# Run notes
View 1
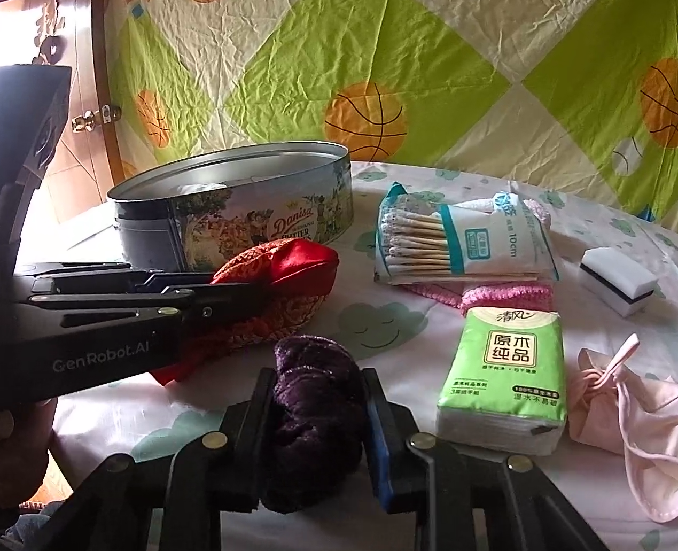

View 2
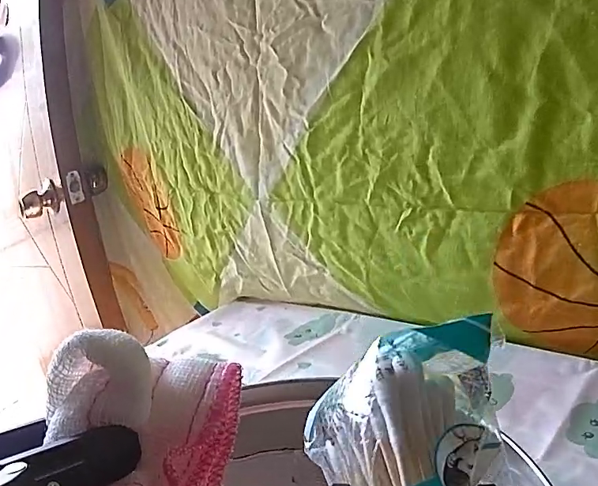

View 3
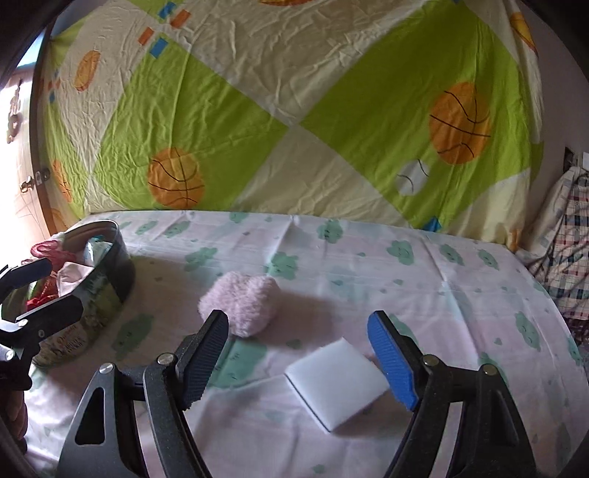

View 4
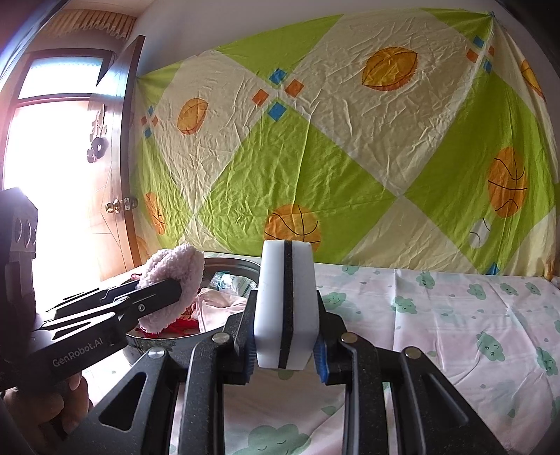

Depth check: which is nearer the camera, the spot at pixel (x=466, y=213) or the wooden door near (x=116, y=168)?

In this photo, of the spot at pixel (x=466, y=213) and the wooden door near (x=116, y=168), the one closer to the camera is the spot at pixel (x=466, y=213).

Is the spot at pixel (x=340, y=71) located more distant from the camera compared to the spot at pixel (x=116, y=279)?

No.

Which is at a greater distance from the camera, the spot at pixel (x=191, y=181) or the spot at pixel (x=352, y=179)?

In this photo, of the spot at pixel (x=191, y=181) and the spot at pixel (x=352, y=179), the more distant one is the spot at pixel (x=191, y=181).

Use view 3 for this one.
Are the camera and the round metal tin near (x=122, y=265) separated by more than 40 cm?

No.

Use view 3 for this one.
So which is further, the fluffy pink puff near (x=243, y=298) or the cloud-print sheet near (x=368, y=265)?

Between the cloud-print sheet near (x=368, y=265) and the fluffy pink puff near (x=243, y=298), the one that lies farther from the camera is the cloud-print sheet.

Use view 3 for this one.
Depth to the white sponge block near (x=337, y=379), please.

In camera coordinates, the white sponge block near (x=337, y=379) has a depth of 13.7 cm.

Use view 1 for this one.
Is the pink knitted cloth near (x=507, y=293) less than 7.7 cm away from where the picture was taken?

No.

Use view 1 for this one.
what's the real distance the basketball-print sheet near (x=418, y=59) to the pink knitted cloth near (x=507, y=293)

In the real scene, the basketball-print sheet near (x=418, y=59) and the pink knitted cloth near (x=507, y=293) are separated by 42.3 cm, point to point.

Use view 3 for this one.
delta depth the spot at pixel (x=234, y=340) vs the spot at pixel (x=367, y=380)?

Compared with the spot at pixel (x=367, y=380), the spot at pixel (x=234, y=340) is farther from the lens by 5.9 cm.

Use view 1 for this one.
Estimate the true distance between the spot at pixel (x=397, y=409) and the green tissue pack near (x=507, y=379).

The segment joining the spot at pixel (x=397, y=409) and the green tissue pack near (x=507, y=379) has a length of 4.7 cm.

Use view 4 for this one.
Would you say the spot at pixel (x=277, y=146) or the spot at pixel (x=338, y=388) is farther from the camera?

When the spot at pixel (x=277, y=146) and the spot at pixel (x=338, y=388) are compared by camera distance, the farther is the spot at pixel (x=277, y=146).

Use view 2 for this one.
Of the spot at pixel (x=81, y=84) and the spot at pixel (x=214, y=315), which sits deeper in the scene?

Of the spot at pixel (x=81, y=84) and the spot at pixel (x=214, y=315), the more remote from the camera is the spot at pixel (x=81, y=84).

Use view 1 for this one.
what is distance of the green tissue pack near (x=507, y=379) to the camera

The distance between the lens and the green tissue pack near (x=507, y=379) is 10.5 cm.

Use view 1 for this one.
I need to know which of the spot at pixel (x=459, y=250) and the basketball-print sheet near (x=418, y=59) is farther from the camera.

In terms of distance to the camera, between the spot at pixel (x=459, y=250) and the basketball-print sheet near (x=418, y=59) the larger belongs to the basketball-print sheet near (x=418, y=59).

